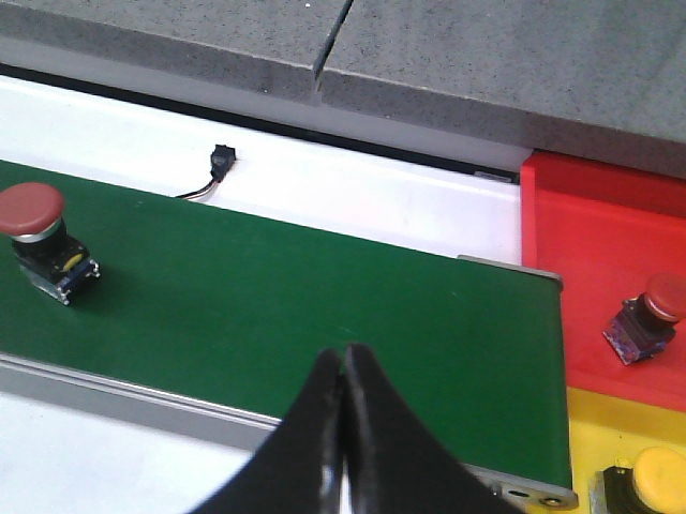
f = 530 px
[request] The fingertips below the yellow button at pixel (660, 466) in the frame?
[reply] no
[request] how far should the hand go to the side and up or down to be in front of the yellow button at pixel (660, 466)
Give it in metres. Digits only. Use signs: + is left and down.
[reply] (-0.179, +0.154)
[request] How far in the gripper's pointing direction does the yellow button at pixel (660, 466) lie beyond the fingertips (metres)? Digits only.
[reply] 0.143
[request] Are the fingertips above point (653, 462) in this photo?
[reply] yes
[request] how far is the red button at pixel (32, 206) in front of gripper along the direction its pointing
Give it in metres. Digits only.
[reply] 0.190
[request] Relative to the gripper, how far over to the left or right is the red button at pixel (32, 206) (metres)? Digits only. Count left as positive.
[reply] +0.178
